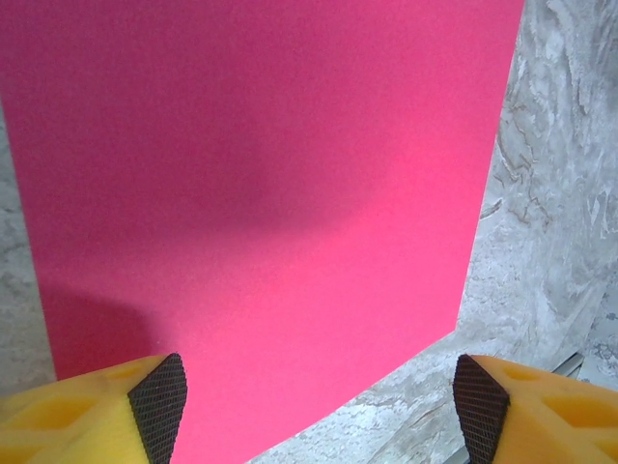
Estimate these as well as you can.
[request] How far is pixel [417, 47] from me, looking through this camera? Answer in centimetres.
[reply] 13.0 centimetres
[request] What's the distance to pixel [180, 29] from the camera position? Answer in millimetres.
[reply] 79 millimetres
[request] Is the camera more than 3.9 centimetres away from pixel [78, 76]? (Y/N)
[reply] Y
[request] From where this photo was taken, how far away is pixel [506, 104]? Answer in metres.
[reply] 0.184 metres
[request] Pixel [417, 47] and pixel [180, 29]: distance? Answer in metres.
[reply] 0.084 metres
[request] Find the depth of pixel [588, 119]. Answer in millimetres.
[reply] 272 millimetres
